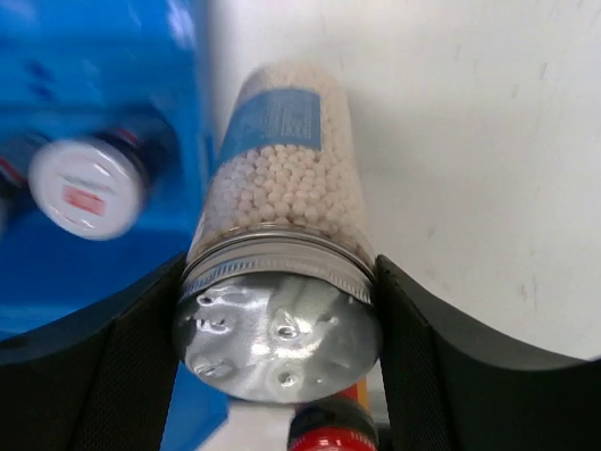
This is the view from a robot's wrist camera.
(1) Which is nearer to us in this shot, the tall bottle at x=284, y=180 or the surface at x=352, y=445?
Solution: Out of the tall bottle at x=284, y=180 and the surface at x=352, y=445, closest to the camera is the tall bottle at x=284, y=180.
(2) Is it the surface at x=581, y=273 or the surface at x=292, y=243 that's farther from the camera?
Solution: Comparing the surface at x=292, y=243 and the surface at x=581, y=273, the more distant object is the surface at x=581, y=273.
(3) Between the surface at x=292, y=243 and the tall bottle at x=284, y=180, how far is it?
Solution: The surface at x=292, y=243 lies at a distance from the tall bottle at x=284, y=180 of about 2.9 centimeters.
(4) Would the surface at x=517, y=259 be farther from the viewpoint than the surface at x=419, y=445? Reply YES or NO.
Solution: YES
